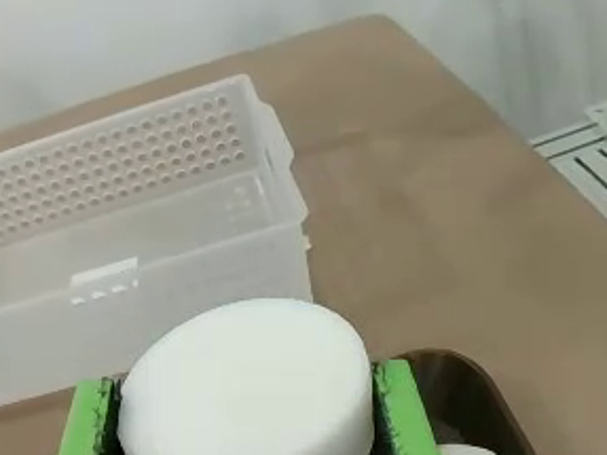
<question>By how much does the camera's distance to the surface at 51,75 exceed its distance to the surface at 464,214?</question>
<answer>Looks like 31.5 inches.</answer>
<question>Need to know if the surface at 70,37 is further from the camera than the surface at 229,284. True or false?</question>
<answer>True.</answer>
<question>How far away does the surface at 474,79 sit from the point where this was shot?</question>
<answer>58.8 inches, roughly.</answer>
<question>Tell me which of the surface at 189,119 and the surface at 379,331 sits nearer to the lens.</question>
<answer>The surface at 379,331 is closer.</answer>
